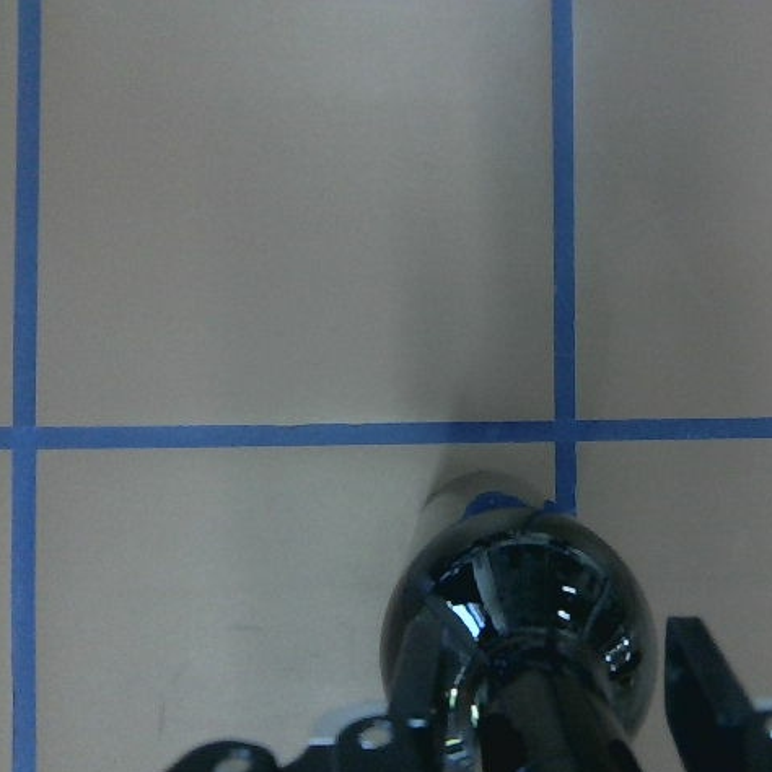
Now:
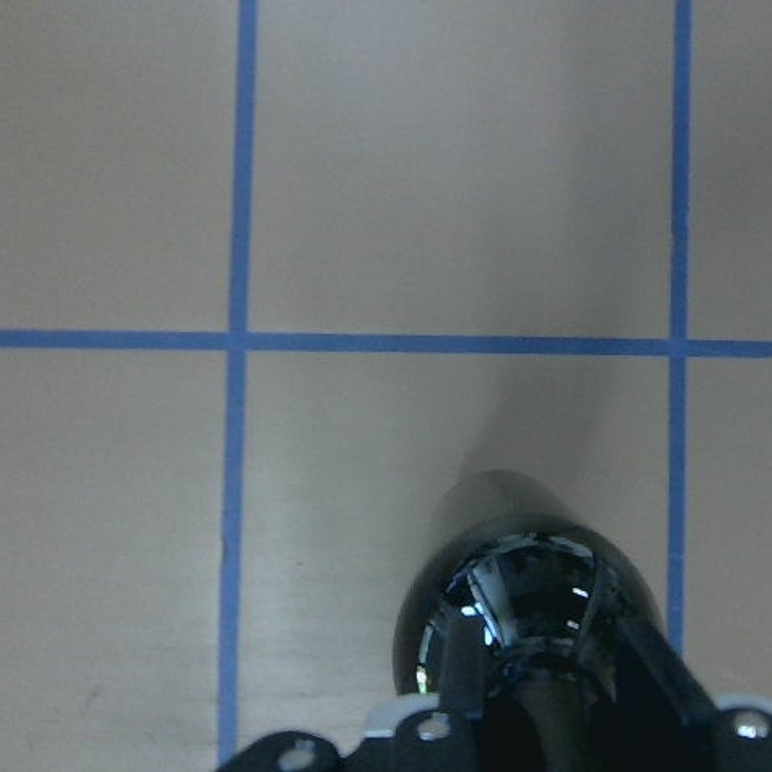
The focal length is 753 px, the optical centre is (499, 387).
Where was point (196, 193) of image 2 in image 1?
[513, 260]
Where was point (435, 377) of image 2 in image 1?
out of view
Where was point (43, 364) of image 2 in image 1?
[348, 462]
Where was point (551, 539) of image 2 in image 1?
moved
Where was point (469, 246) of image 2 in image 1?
out of view
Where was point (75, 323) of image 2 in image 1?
[383, 413]
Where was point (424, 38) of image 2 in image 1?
[761, 75]
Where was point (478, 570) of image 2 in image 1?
moved
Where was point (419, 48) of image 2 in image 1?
[756, 87]
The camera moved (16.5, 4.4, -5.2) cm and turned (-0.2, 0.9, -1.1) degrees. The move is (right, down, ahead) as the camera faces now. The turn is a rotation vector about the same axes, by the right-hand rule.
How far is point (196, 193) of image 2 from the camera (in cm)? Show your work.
Same point in image 1: (513, 260)
Lens distortion: small
Without the rotation = (513, 260) rotated by (0.2, -0.9, 1.1) degrees = (504, 257)
Disparity in x = 504 − 196 = 308 px
Pixels from centre = 504 − 499 = 5 px
Depth = (focal length × move right − pixels from centre × move ahead) / disparity = (753 × 16.5 − 5 × (-5.2)) / 308 = (12424.5 − (-26)) / 308 = 12450.5 / 308 = 40.4 cm
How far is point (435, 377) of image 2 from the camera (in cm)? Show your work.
Same point in image 1: out of view, so can't triangulate
Estimated depth ≈ 41.3 cm
